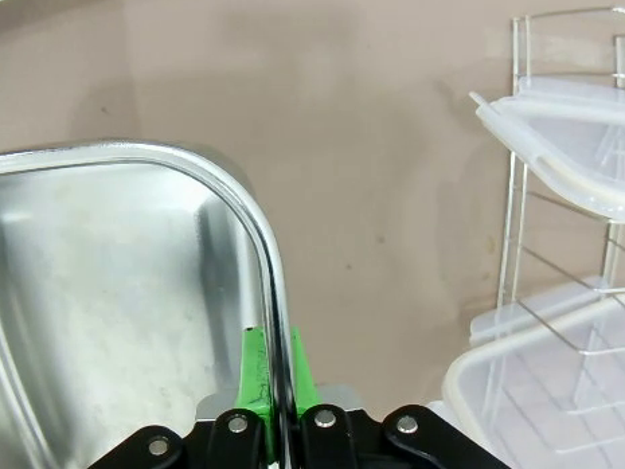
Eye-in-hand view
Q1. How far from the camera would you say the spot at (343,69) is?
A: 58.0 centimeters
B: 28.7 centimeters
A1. B: 28.7 centimeters

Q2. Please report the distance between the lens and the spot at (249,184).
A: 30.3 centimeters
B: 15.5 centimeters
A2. A: 30.3 centimeters

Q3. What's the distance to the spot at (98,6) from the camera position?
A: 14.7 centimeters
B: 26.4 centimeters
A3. B: 26.4 centimeters

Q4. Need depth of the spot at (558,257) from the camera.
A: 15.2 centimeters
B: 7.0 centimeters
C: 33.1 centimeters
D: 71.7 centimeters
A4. C: 33.1 centimeters

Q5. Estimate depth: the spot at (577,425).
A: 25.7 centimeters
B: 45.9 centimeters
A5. A: 25.7 centimeters

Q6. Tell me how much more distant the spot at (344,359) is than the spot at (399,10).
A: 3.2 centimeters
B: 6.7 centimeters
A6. B: 6.7 centimeters

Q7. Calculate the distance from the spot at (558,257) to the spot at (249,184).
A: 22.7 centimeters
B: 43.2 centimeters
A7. A: 22.7 centimeters

